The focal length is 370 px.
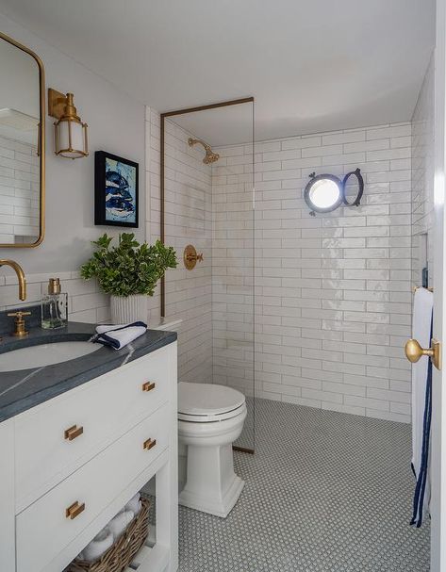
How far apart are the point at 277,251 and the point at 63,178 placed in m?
1.98

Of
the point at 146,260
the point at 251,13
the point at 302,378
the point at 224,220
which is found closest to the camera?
the point at 251,13

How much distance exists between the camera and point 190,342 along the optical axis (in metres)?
2.83

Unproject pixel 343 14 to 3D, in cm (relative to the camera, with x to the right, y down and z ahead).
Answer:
(53, -118, 162)

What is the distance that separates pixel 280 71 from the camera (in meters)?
2.10

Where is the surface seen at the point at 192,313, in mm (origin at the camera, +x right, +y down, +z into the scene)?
(-231, 210, 2852)

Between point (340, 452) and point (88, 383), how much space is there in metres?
2.06

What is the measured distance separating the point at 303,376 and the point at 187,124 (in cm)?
231

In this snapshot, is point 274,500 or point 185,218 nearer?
point 274,500

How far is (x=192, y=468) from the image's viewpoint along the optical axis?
204 cm

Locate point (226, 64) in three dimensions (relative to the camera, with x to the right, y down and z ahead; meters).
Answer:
(0.02, -1.21, 2.03)

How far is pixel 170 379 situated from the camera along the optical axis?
5.07 ft

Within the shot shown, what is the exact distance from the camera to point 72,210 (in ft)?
6.44

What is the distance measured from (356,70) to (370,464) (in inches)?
94.6

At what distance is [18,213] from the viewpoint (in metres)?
1.65

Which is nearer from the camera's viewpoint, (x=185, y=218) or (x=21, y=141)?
(x=21, y=141)

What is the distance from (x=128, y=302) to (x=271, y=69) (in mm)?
1516

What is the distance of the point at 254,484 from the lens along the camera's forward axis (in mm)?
2182

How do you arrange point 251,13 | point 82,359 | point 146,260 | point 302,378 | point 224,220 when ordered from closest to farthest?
point 82,359 < point 251,13 < point 146,260 < point 224,220 < point 302,378

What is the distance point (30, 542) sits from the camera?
0.92 metres

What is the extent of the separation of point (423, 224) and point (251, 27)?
148cm

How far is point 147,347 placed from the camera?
1.36m

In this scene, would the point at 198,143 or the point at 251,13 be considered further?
the point at 198,143
